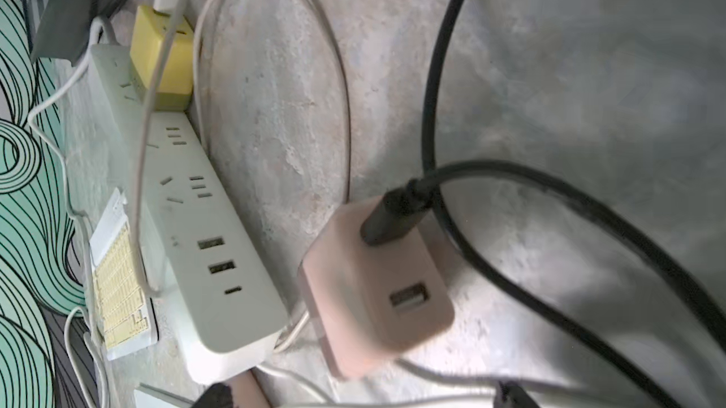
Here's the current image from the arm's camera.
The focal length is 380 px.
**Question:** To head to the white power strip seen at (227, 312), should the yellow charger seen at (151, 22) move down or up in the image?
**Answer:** down

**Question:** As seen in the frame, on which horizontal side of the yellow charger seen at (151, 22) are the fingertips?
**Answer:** right

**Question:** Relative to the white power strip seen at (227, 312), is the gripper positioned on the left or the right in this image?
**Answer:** right

